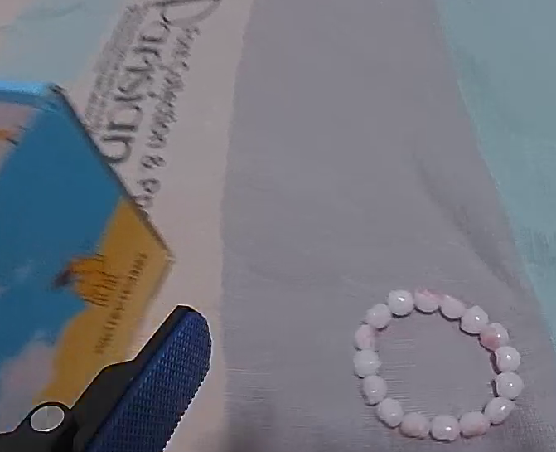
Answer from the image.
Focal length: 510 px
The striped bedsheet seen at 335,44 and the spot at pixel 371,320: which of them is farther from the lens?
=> The striped bedsheet seen at 335,44
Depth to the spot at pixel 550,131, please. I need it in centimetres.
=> 26.4 cm
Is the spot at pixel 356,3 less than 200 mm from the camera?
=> Nope
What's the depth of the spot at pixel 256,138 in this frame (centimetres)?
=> 30.6 cm
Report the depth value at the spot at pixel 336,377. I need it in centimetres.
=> 21.6 cm
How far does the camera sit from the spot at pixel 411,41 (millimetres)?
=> 332 mm
